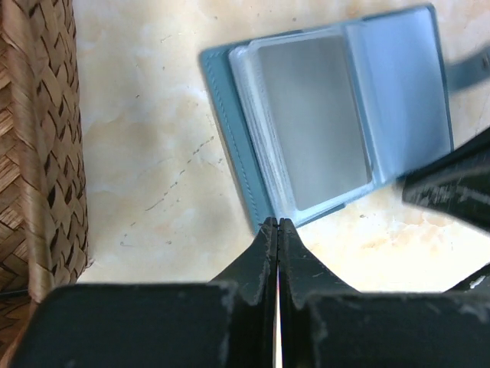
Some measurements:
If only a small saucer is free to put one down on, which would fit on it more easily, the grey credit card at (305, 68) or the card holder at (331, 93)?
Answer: the grey credit card
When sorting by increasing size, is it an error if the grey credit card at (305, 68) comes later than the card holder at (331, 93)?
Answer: yes
